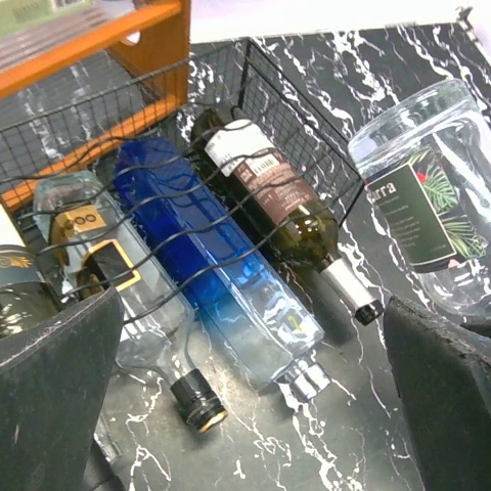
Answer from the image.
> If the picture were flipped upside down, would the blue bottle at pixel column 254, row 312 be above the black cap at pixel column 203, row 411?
no
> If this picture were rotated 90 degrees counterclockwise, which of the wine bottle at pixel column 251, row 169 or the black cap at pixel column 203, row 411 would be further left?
the wine bottle
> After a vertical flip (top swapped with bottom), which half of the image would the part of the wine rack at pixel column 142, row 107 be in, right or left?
left
